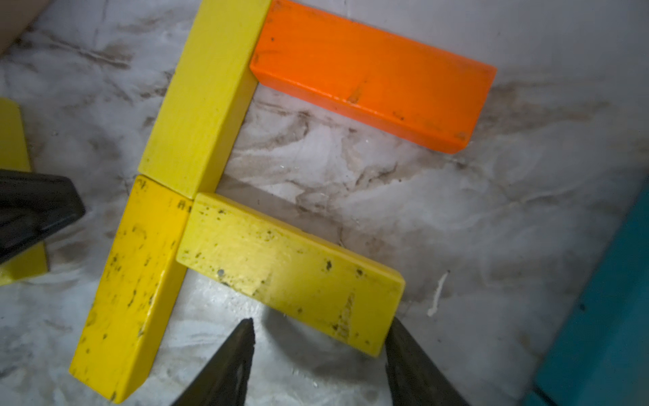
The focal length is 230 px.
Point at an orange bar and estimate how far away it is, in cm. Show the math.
Pixel: (372, 74)
Edges: (257, 39), (479, 113)
Apparent size = √((479 - 257)² + (113 - 39)²) = 234 px
Actual size ≈ 8.9 cm
Depth = focal length × actual size / apparent size = 230 × 8.9 / 234 = 8.7 cm
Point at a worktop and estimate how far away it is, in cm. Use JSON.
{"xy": [351, 168], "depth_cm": 10.0}
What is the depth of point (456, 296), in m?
0.094
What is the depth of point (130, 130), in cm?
11.6
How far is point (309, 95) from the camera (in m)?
0.094
